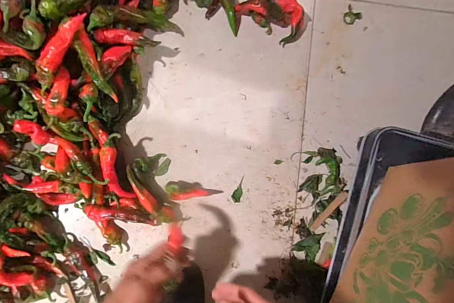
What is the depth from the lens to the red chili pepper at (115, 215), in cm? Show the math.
Edge pixels: (83, 212), (151, 218)
Real size parallel to the image plane ≈ 12.0 cm
Size in the image = √((151 − 83)² + (218 − 212)²) = 68 px
Focal length ≈ 260 px
Distance from the camera = focal length × real size / size in the image = 260 × 12.0 / 68 = 45.9 cm
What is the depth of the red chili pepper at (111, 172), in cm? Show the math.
Edge pixels: (108, 135), (134, 198)
Real size parallel to the image plane ≈ 11.4 cm
Size in the image = √((134 − 108)² + (198 − 135)²) = 68 px
Distance from the camera = focal length × real size / size in the image = 260 × 11.4 / 68 = 43.6 cm
